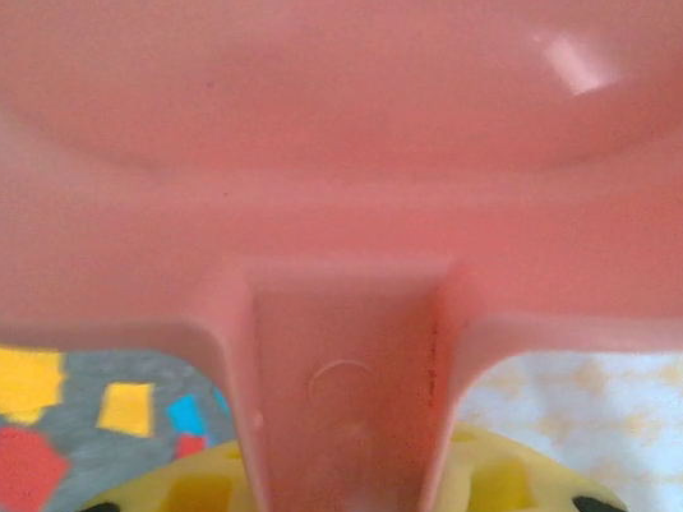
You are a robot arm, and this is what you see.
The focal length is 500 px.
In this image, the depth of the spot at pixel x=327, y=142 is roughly 7.7 centimeters.
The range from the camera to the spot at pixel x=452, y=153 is 7.6 centimeters.
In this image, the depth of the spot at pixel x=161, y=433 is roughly 50.1 centimeters.
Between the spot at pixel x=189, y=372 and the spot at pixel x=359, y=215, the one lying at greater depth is the spot at pixel x=189, y=372.
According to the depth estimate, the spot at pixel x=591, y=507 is 6.1 centimeters from the camera.
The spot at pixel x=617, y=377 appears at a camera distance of 74.0 centimeters.
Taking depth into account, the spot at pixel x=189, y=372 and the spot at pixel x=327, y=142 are 52.3 centimeters apart.
